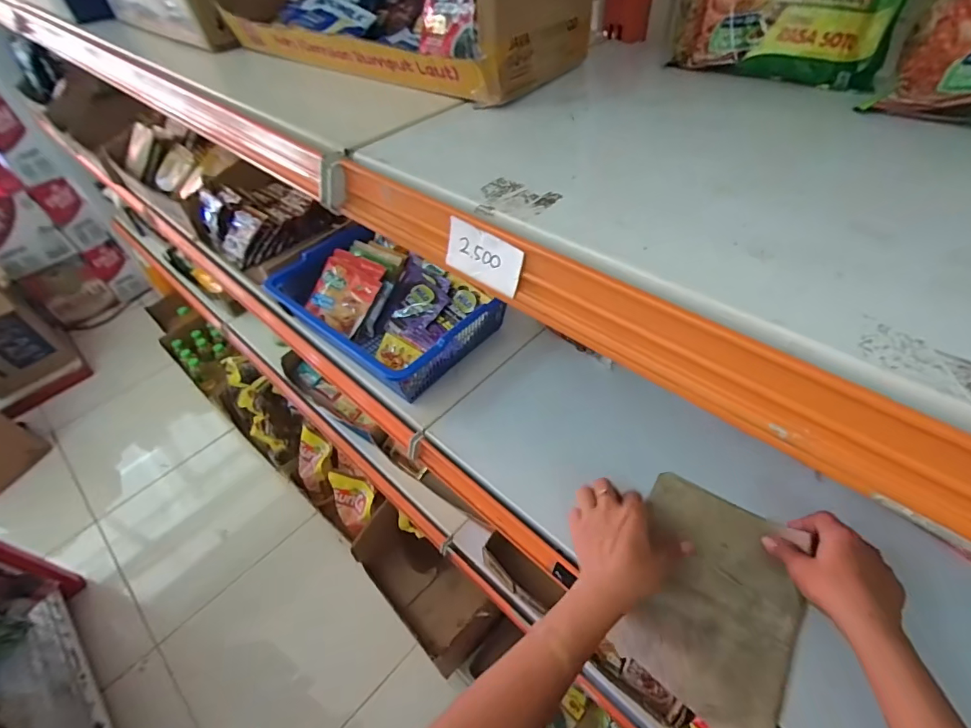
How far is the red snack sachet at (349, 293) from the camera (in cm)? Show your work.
Opposite edges: (363, 257), (329, 326)
Actual size ≈ 11.4 cm
Size in the image = √((363 − 329)² + (326 − 257)²) = 77 px
Focal length ≈ 460 px
Depth = focal length × actual size ÷ size in the image = 460 × 11.4 ÷ 77 = 68.1 cm
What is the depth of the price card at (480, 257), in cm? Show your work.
Opposite edges: (448, 240), (520, 276)
Actual size ≈ 4.4 cm
Size in the image = √((520 − 448)² + (276 − 240)²) = 80 px
Depth = focal length × actual size ÷ size in the image = 460 × 4.4 ÷ 80 = 25.3 cm
